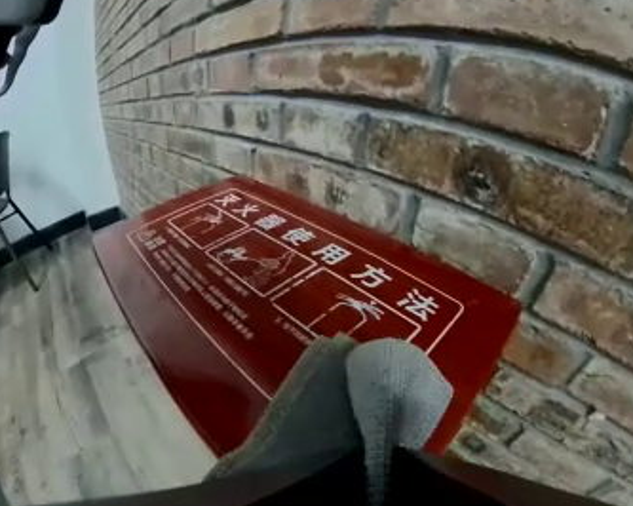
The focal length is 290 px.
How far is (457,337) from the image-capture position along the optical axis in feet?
0.473

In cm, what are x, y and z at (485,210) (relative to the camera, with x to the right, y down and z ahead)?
(12.0, -3.6, 18.6)

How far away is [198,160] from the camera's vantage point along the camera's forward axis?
1.776ft

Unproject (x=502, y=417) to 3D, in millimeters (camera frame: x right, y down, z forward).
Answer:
(186, 165, 218)

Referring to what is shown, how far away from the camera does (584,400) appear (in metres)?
0.147

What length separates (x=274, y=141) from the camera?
35.0cm

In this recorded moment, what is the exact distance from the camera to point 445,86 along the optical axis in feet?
0.597

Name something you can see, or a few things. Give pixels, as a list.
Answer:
- grey cloth (358, 390)
- brick wall (632, 120)

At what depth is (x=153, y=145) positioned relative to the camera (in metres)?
0.747

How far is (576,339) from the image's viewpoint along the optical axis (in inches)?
5.86

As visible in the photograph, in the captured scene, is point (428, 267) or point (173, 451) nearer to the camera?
point (428, 267)

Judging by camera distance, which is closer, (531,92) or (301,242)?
(531,92)

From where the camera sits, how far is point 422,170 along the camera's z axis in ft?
0.714

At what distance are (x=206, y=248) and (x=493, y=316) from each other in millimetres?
222

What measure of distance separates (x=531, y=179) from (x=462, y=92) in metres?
0.077

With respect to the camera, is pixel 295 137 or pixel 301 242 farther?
pixel 295 137

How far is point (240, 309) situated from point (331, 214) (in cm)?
13.5

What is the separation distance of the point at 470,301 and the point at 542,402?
0.141 m
